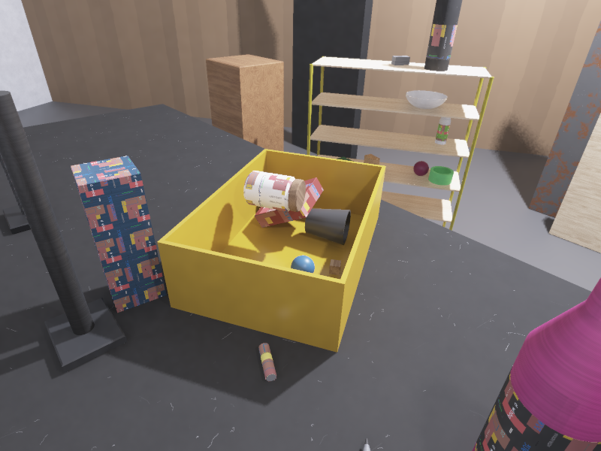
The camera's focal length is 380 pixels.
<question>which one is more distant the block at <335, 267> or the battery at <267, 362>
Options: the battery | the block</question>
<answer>the block</answer>
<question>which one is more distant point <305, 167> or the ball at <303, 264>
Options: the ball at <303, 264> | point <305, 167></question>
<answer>point <305, 167></answer>
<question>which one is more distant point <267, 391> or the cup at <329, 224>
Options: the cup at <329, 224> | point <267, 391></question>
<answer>the cup at <329, 224></answer>
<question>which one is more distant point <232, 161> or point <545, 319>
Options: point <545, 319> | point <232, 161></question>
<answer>point <232, 161></answer>
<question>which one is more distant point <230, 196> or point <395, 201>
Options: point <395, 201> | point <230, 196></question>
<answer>point <395, 201></answer>
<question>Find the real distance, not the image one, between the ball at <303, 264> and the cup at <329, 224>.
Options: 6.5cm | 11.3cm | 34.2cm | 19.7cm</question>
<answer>11.3cm</answer>
